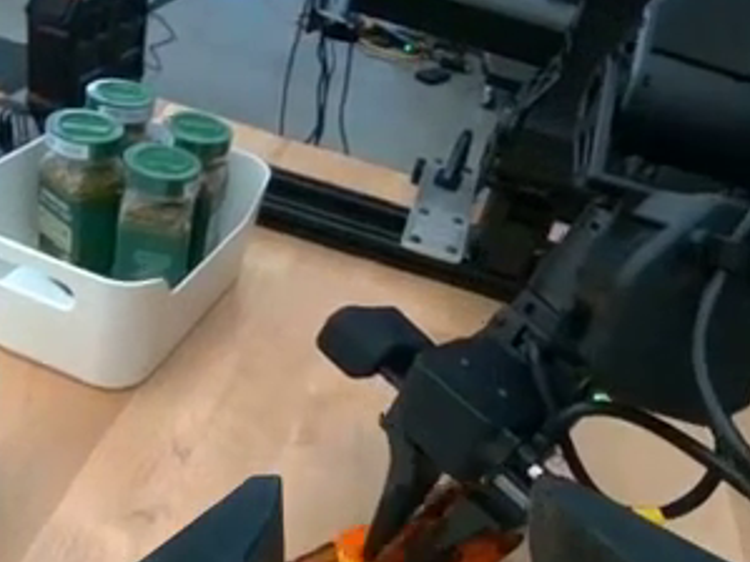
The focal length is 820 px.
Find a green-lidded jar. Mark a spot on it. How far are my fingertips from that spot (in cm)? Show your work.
Where the fingertips would meet: pixel (405, 524), depth ≈ 11.0 cm
Green-lidded jar: pixel (159, 164), depth ≈ 46.5 cm
Forward = object depth − fingertip depth = 46.5 − 11.0 = 35.5 cm
Right of the fingertips ≈ -10.8 cm
Down from the fingertips ≈ -14.4 cm
Total distance = √(forward² + right² + down²) = √(35.5² + (-10.8)² + (-14.4)²) = 39.8 cm
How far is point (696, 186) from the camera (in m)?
0.32
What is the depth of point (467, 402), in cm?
31.3
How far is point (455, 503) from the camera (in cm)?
37.1
